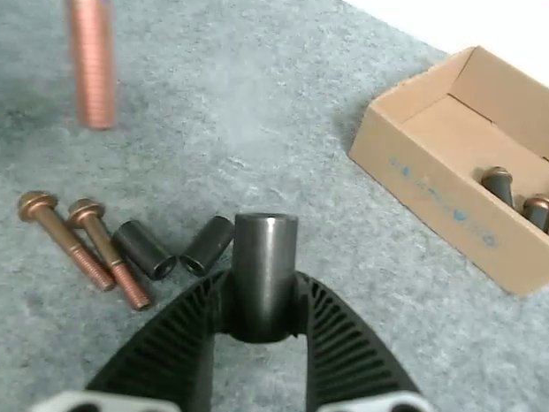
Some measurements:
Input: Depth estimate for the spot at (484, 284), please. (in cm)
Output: ~25 centimeters.
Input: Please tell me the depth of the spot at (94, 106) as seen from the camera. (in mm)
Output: ~90 millimeters.
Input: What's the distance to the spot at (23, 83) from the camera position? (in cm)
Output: ~30 centimeters.
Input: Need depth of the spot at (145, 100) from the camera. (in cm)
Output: ~31 centimeters.
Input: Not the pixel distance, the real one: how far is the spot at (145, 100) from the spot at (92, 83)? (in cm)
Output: ~23 centimeters.
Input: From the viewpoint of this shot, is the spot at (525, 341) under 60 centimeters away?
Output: Yep.
